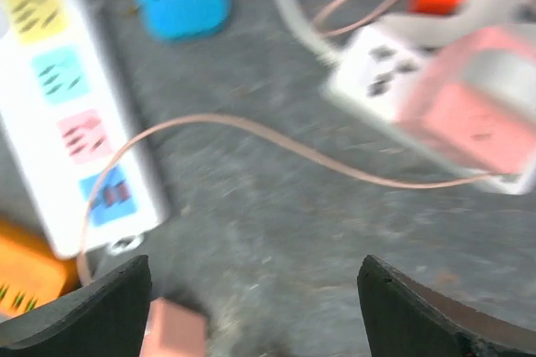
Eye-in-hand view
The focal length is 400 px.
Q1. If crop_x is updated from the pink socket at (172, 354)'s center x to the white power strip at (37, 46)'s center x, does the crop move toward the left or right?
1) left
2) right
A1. 1

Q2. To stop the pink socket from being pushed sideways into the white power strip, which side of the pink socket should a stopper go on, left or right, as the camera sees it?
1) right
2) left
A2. 2

